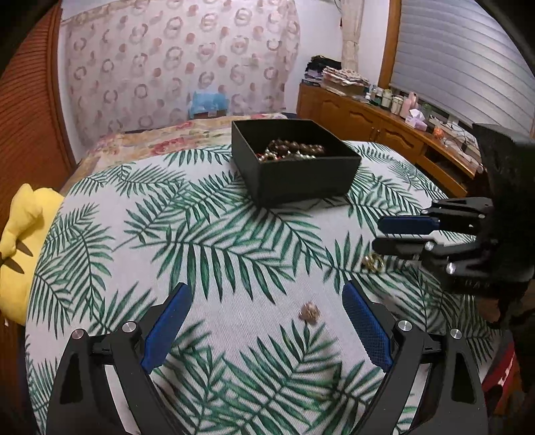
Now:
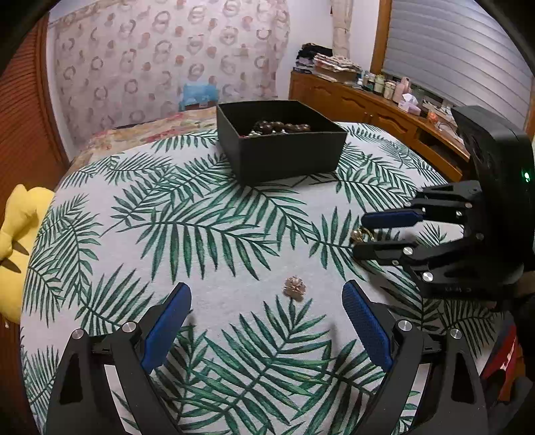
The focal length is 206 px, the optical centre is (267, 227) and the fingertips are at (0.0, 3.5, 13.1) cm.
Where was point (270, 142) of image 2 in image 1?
[288, 166]
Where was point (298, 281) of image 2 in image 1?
[313, 308]
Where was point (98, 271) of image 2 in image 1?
[111, 287]
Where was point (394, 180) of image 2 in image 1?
[402, 203]
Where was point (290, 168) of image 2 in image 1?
[305, 191]
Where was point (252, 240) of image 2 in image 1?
[269, 265]
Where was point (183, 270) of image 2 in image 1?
[201, 292]
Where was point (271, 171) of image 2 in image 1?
[287, 194]
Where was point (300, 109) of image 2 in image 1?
[314, 130]
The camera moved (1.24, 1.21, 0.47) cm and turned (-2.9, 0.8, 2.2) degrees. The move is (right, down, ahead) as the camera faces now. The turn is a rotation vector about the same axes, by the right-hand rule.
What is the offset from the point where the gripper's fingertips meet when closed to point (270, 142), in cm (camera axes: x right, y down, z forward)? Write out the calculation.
In image 1: (288, 166)
Lens distortion: small
Corrected for the turn = (288, 166) rotated by (2.9, -0.8, -2.2) degrees = (283, 154)
Shift in x = 283 - 270 = 13 px
Pixels from centre = 283 - 267 = 16 px
Depth = (focal length · move right - pixels from centre · move ahead) / shift = (206 · 1.24 - 16 · 0.47) / 13 = (255.44 - 7.52) / 13 = 247.92 / 13 = 19.1 cm
Right of the camera ≈ 0.3 cm
Down from the camera ≈ -8.4 cm
Offset = (right, down, depth) - fingertips = (0.3, -8.4, 19.1) - (0.0, 3.5, 13.1) = (0.3, -11.9, 6.0) cm
Would the fingertips close on that exact spot? no
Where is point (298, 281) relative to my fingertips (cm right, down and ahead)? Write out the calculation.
In image 1: (313, 308)
Lens distortion: too large to triangulate
Depth by eye ≈ 13.6 cm
Right of the camera = (x - centre x) · depth / focal length = (298 - 267) · 13.6 / 206 = 2.0 cm
Down from the camera = (y - centre y) · depth / focal length = (281 - 227) · 13.6 / 206 = 3.6 cm
Offset = (right, down, depth) - fingertips = (2.0, 3.6, 13.6) - (0.0, 3.5, 13.1) = (2.0, 0.1, 0.5) cm
Would the fingertips close on that exact spot? maybe
